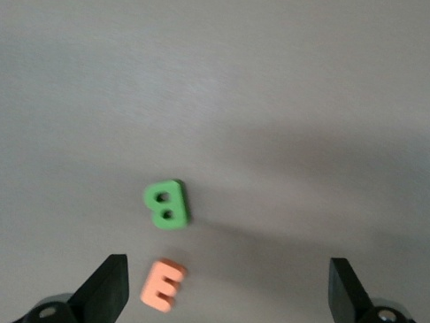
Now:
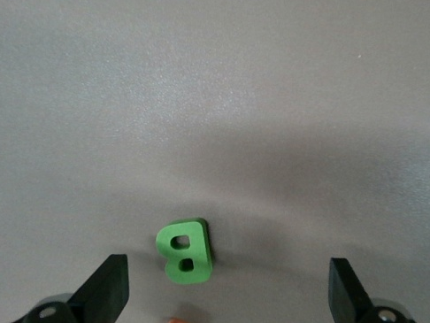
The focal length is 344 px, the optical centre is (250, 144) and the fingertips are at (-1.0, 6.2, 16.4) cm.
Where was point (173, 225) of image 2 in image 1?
[156, 184]
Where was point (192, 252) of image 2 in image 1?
[172, 205]
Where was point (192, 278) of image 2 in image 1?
[174, 225]
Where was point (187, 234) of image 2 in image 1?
[167, 191]
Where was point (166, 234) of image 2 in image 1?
[150, 191]
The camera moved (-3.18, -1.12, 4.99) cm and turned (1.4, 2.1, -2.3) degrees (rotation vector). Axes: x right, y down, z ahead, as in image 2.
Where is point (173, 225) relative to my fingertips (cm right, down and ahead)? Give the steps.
Same point in image 1: (156, 184)
Lens distortion: small
With the camera's turn undone = (156, 184) rotated by (-1.4, -2.1, 2.3) degrees = (140, 189)
Parallax in y = 189 - 225 = -36 px
Pixels from centre = 189 - 144 = 45 px
Depth = (focal length · move down - pixels from centre · move ahead) / parallax = (344 · (-1.12) - 45 · 4.99) / (-36) = (-385.28 - 224.55) / (-36) = -609.83 / (-36) = 16.9 cm
Right of the camera = (x - centre x) · depth / focal length = (173 - 250) · 16.9 / 344 = -3.8 cm
Down from the camera = (y - centre y) · depth / focal length = (225 - 144) · 16.9 / 344 = 4.0 cm
From the fingertips = (right, down, depth) - fingertips = (-3.8, 4.0, 16.9) - (-1.0, 6.2, 16.4) = (-2.8, -2.2, 0.5) cm
Is that point where the fingertips would close? no
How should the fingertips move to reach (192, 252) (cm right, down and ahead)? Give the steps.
Same point in image 1: (172, 205)
Lens distortion: small
With the camera's turn undone = (172, 205) rotated by (-1.4, -2.1, 2.3) degrees = (156, 211)
Parallax in y = 211 - 252 = -41 px
Pixels from centre = 211 - 144 = 67 px
Depth = (focal length · move down - pixels from centre · move ahead) / parallax = (344 · (-1.12) - 67 · 4.99) / (-41) = (-385.28 - 334.33) / (-41) = -719.61 / (-41) = 17.6 cm
Right of the camera = (x - centre x) · depth / focal length = (192 - 250) · 17.6 / 344 = -3.0 cm
Down from the camera = (y - centre y) · depth / focal length = (252 - 144) · 17.6 / 344 = 5.5 cm
From the fingertips = (right, down, depth) - fingertips = (-3.0, 5.5, 17.6) - (-1.0, 6.2, 16.4) = (-2.0, -0.7, 1.2) cm
Is that point where the fingertips would close? maybe
